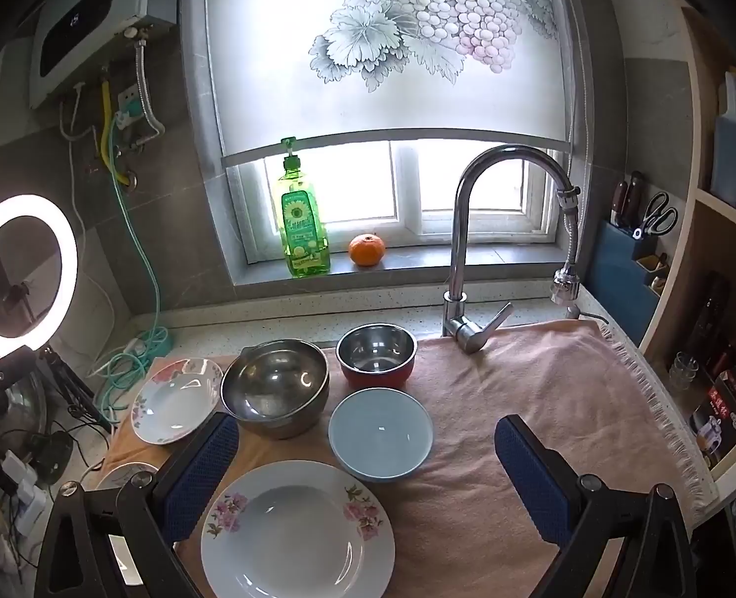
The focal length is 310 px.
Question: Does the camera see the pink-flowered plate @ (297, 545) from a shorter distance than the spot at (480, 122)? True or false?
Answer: True.

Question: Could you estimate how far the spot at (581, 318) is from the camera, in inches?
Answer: 19.6 in.

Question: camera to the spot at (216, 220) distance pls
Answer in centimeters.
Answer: 56.3 cm.

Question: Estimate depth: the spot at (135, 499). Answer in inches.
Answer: 1.9 in.

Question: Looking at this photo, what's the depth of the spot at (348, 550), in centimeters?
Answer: 22.2 cm.

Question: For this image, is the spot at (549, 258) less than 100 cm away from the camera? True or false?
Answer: True.

